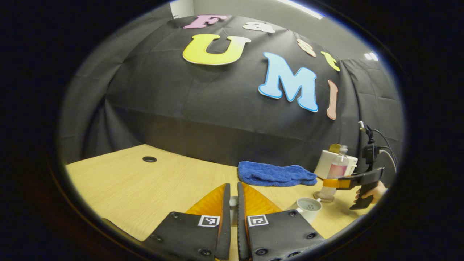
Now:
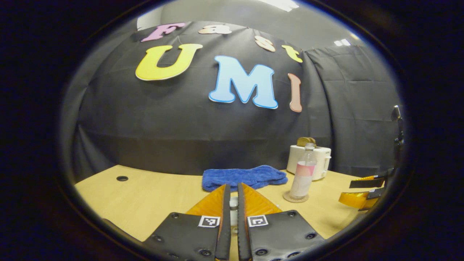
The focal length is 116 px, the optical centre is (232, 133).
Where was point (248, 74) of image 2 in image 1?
[294, 74]
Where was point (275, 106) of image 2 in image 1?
[316, 110]
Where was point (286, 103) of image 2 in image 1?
[324, 109]
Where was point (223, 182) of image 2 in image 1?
[262, 175]
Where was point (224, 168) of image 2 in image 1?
[259, 163]
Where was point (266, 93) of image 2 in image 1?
[309, 95]
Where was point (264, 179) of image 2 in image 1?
[298, 178]
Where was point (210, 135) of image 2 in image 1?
[254, 126]
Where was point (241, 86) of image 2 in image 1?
[288, 84]
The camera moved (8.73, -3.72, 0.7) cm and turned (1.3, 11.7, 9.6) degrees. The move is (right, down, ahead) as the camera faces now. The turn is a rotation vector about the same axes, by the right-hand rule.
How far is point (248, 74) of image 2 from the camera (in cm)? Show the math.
Same point in image 1: (294, 74)
Lens distortion: too large to triangulate
Estimated depth: about 58.0 cm
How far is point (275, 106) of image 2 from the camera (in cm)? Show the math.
Same point in image 1: (316, 110)
Lens distortion: too large to triangulate
Estimated depth: about 61.9 cm
